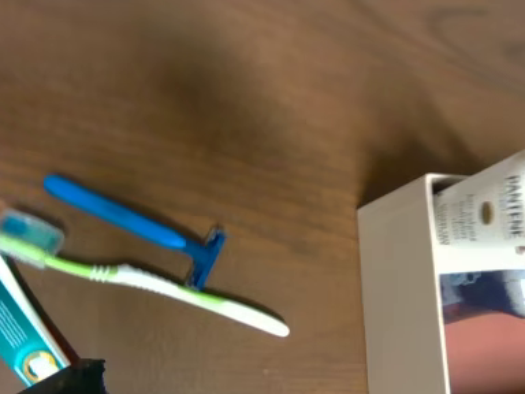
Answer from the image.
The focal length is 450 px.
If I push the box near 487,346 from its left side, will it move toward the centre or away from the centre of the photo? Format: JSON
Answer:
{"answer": "away from the centre"}
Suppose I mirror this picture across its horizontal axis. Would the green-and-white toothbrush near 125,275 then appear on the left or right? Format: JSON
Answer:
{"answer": "left"}
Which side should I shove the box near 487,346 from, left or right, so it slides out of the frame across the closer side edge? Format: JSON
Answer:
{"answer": "left"}
